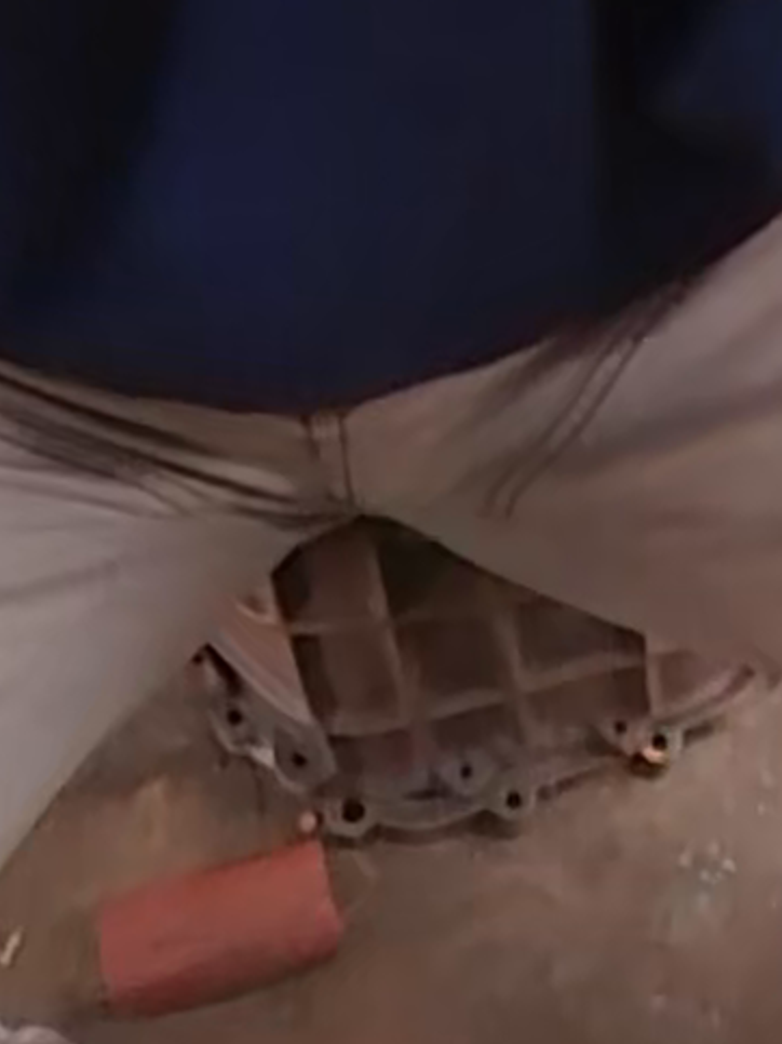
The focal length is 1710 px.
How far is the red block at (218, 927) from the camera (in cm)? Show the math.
Edge pixels: (98, 971), (338, 904)
Actual span ≈ 11.2 cm
Span in the image = √((338 − 98)² + (971 − 904)²) = 249 px
Distance from the camera = focal length × actual span / span in the image = 1710 × 11.2 / 249 = 76.9 cm
